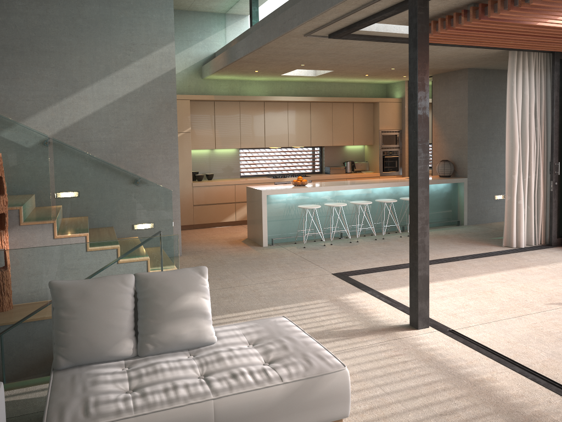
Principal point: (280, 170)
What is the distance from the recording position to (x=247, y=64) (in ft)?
26.5

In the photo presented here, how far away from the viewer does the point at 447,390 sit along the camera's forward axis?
10.6ft

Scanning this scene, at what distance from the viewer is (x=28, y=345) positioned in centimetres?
338

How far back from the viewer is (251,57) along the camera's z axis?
739 cm

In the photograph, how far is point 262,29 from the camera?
21.2 feet

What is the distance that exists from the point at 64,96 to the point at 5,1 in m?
1.36

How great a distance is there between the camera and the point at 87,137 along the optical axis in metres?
6.65

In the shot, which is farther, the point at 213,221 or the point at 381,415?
the point at 213,221

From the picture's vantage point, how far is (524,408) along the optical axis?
3002 mm

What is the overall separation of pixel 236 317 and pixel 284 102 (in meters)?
6.20

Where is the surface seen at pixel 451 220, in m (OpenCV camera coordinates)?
(3.26, 0.95, 9.28)

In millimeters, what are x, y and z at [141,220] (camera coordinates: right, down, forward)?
(-1630, 583, 5683)

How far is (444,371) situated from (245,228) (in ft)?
20.0

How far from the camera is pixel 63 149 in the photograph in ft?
17.5

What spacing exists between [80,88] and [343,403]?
549cm

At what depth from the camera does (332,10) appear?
479 cm

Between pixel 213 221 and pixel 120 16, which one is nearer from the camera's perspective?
pixel 120 16

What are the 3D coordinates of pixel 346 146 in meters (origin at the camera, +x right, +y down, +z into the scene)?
(1.51, -0.54, 11.19)

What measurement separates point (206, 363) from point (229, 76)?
24.0 feet

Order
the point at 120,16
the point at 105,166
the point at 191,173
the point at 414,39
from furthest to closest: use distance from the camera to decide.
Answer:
the point at 191,173, the point at 120,16, the point at 105,166, the point at 414,39

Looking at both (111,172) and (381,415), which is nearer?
(381,415)

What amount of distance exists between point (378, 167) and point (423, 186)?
671cm

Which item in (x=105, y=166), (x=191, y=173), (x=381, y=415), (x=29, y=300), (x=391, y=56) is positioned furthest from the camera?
(x=191, y=173)
